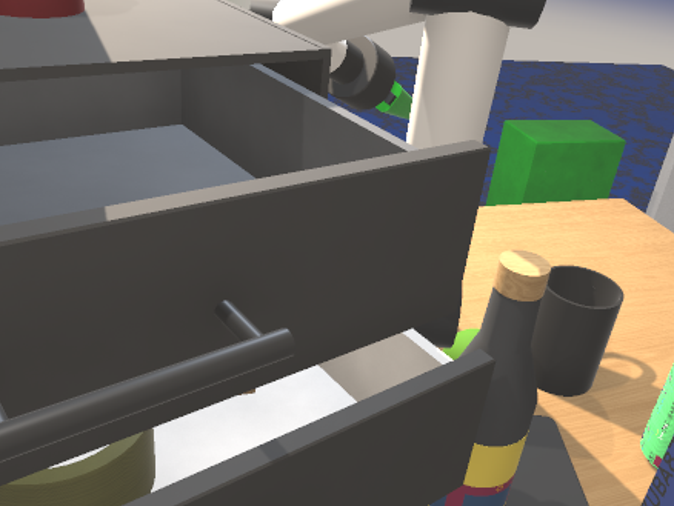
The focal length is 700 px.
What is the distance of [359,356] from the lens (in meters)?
0.444

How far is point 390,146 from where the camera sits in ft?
1.229

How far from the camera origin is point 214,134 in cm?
53.5

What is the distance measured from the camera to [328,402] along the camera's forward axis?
1.497 feet

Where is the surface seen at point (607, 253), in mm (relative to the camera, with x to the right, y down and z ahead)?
(366, 0, 933)

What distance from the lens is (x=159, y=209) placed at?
0.242 metres

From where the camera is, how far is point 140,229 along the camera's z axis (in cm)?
23.9

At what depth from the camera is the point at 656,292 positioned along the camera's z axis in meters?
0.850

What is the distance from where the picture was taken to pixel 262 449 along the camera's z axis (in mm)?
290

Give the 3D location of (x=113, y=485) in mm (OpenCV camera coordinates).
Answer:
(-108, 113, 344)

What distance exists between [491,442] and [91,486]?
230 millimetres

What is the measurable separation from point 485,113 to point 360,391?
194mm
